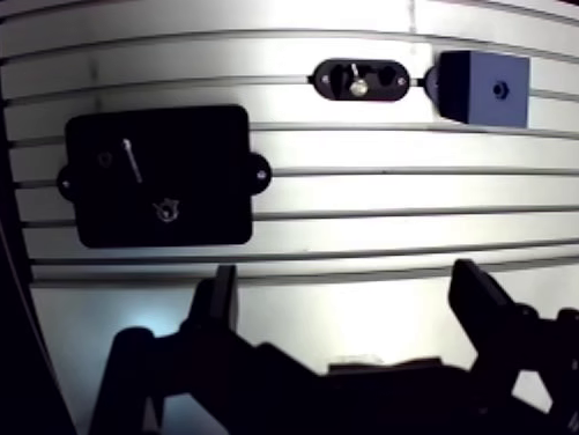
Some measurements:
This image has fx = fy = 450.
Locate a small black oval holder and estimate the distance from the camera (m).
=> <329, 82>, 0.441 metres
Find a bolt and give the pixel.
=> <357, 82>
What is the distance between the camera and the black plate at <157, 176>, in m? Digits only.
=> 0.461
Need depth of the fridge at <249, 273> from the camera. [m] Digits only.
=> not in this picture
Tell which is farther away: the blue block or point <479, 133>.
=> point <479, 133>
